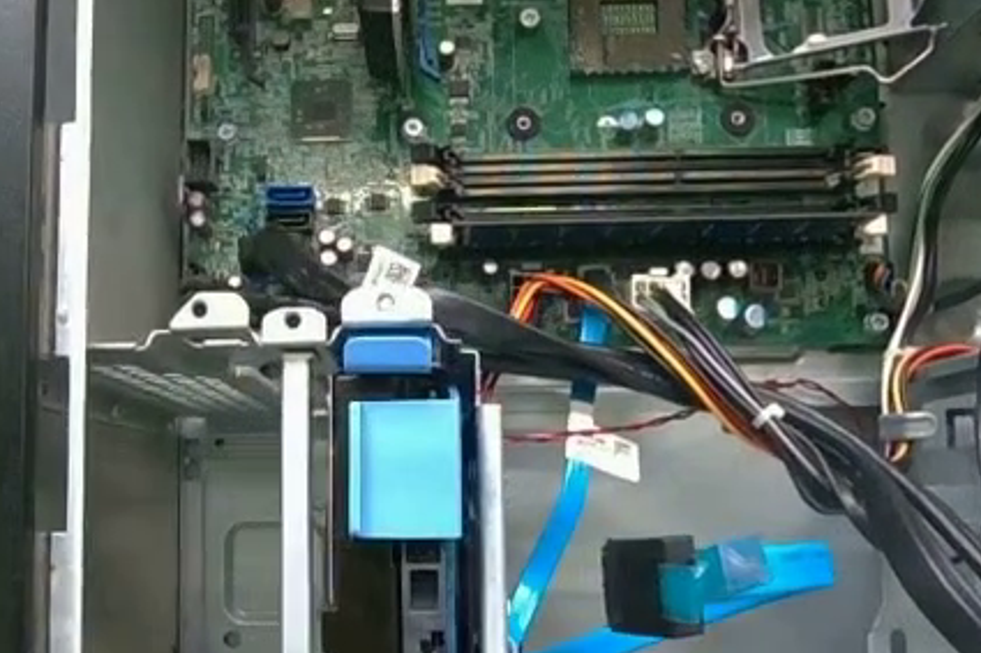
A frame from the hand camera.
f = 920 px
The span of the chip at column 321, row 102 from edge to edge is 0.021 meters.
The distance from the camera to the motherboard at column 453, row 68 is 0.325 meters.
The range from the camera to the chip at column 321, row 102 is 0.325 meters.
